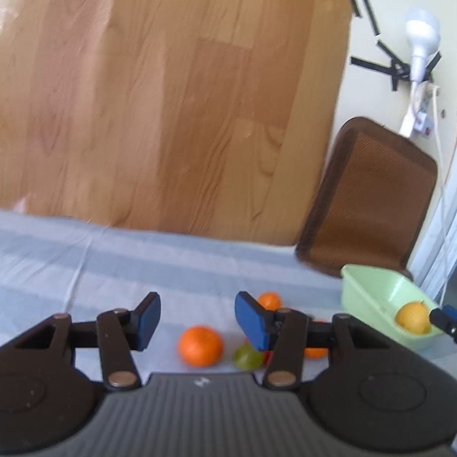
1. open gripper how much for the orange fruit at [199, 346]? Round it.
0.04 metres
